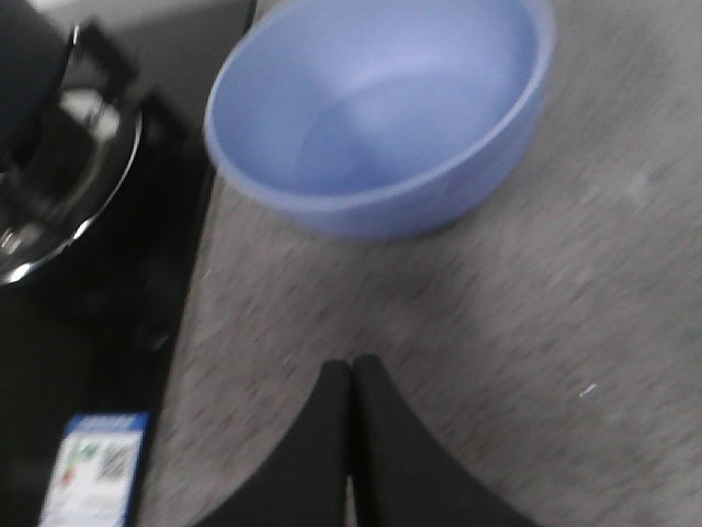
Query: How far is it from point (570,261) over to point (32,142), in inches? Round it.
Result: My estimate is 12 in.
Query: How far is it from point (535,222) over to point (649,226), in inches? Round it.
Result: My estimate is 2 in.
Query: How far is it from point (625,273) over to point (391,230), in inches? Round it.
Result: My estimate is 4 in.
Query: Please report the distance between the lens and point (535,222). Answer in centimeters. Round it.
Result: I'd say 24 cm.
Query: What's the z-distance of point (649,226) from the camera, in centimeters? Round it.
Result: 22 cm or so.
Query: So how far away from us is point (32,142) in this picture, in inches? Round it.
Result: Roughly 12 in from the viewpoint.
